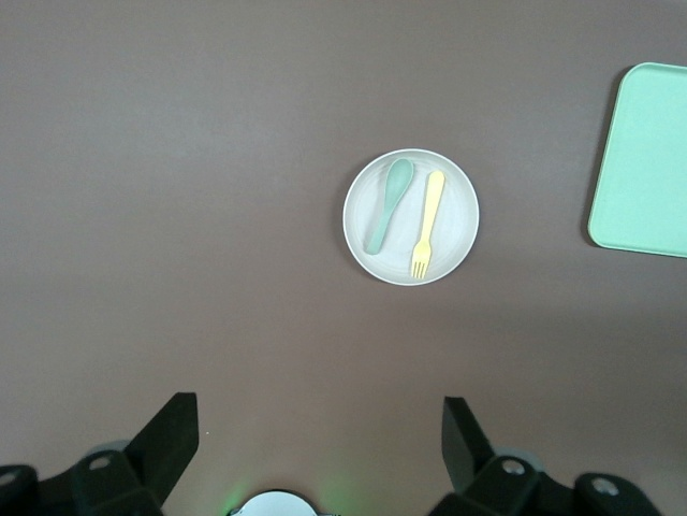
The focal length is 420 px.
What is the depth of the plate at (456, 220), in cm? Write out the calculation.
True size ≈ 20.3 cm
Edges: (410, 148), (410, 285)
Size in the image = 285 - 148 = 137 px
Depth = focal length · true size / size in the image = 420 · 20.3 / 137 = 62.2 cm
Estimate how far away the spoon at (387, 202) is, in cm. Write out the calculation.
True size ≈ 14.8 cm
Edges: (366, 251), (407, 159)
Size in the image = √((407 - 366)² + (251 - 159)²) = 101 px
Depth = focal length · true size / size in the image = 420 · 14.8 / 101 = 61.5 cm
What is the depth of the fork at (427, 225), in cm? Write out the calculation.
True size ≈ 16.3 cm
Edges: (417, 277), (438, 170)
Size in the image = √((438 - 417)² + (277 - 170)²) = 109 px
Depth = focal length · true size / size in the image = 420 · 16.3 / 109 = 62.8 cm
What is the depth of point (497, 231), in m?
0.635
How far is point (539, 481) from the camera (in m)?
0.100
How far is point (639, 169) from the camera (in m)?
0.616
